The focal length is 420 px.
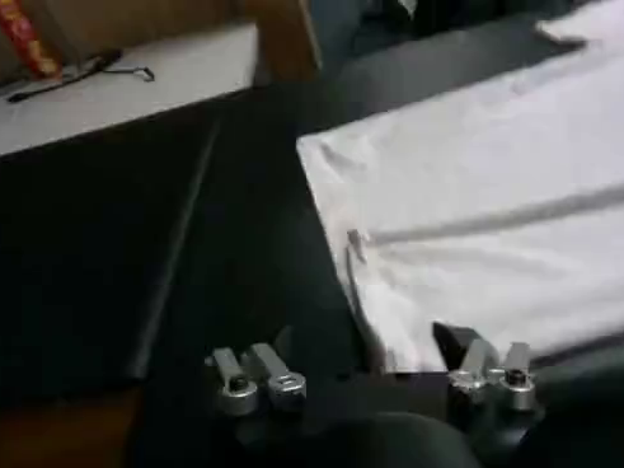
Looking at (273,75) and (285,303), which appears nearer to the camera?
(285,303)

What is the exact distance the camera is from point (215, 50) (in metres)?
0.988

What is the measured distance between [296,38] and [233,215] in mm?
851

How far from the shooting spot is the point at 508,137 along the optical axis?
0.384 metres

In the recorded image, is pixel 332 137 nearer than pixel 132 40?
Yes

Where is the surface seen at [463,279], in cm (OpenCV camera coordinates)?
(9.8, 2.9, 26.4)

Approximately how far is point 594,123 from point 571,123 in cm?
1.9

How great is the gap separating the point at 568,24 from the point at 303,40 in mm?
710

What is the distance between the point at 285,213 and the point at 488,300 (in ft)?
0.723

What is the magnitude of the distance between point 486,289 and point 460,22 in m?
1.599

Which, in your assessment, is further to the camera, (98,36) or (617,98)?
(98,36)

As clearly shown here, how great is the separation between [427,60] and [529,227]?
38.6 cm

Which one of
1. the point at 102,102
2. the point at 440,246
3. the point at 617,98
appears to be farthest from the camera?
the point at 102,102

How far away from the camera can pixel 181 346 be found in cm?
31.8

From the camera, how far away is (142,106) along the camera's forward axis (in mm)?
807

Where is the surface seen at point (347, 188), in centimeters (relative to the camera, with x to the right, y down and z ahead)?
(3.5, -4.3, 40.3)

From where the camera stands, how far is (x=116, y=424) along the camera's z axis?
0.955 feet

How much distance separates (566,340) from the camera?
0.721 feet

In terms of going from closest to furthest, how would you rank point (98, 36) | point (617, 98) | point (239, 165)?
point (617, 98), point (239, 165), point (98, 36)

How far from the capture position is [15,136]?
0.866 m

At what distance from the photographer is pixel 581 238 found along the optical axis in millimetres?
270

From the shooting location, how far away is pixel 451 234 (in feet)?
0.992

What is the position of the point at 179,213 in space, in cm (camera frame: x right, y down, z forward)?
(-14.1, -2.3, 46.2)
